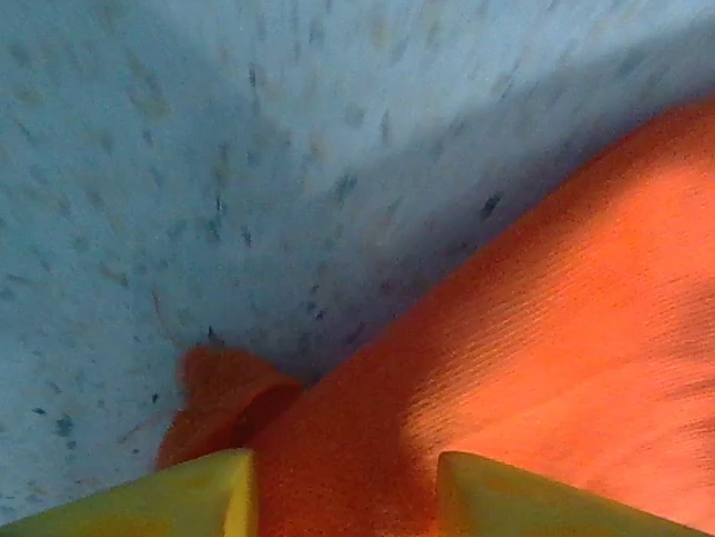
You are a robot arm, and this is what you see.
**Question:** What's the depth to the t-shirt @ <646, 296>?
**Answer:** Approximately 12cm.

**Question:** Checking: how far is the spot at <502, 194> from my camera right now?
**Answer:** Approximately 12cm.

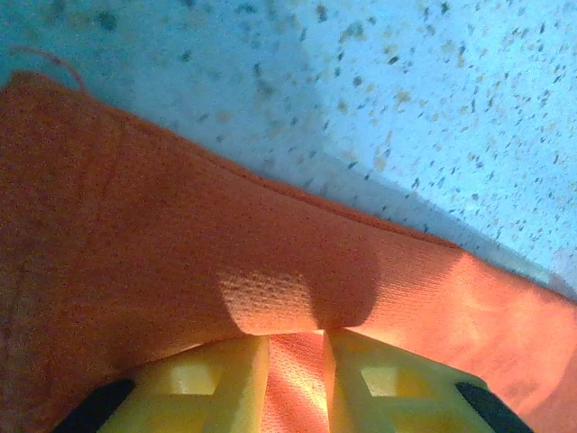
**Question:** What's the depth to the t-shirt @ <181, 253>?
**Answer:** Approximately 7cm.

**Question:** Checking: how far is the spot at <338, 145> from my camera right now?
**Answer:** Approximately 9cm.

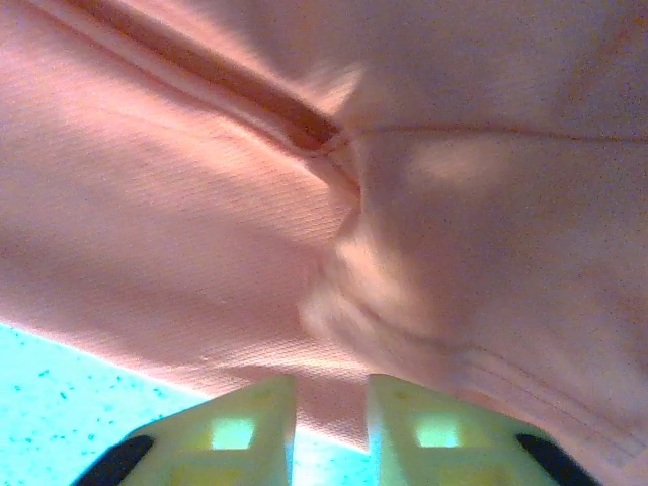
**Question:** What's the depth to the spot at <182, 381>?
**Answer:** Approximately 15cm.

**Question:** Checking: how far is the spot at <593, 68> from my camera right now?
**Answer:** Approximately 12cm.

